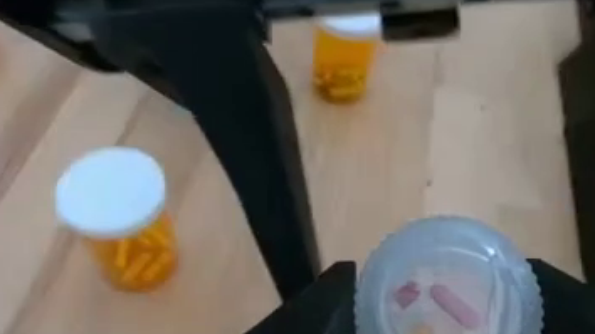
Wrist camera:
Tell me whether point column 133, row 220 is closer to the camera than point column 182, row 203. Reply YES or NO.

YES

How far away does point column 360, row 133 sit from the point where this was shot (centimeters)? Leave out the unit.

36.3

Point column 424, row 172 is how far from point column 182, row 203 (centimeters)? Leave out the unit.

15.0

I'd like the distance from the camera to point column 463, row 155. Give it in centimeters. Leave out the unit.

35.5

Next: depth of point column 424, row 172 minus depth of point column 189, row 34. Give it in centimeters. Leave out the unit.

23.5

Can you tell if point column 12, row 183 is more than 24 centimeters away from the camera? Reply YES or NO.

YES

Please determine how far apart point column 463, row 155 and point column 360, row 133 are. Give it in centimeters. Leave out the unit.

7.1

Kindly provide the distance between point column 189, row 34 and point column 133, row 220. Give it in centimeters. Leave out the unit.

14.9

